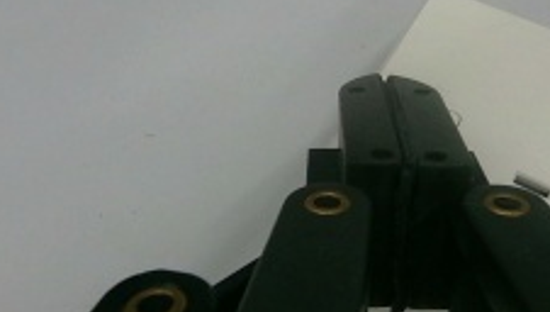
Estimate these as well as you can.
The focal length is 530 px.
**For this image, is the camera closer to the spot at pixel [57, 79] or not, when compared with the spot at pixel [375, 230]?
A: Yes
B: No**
B

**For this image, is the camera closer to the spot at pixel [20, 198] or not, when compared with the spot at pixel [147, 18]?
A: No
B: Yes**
B

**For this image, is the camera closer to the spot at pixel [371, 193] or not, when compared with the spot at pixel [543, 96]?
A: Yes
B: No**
A

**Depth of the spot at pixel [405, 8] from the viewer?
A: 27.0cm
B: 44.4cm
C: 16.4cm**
C

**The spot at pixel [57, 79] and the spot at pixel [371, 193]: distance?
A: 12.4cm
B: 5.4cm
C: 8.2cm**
A

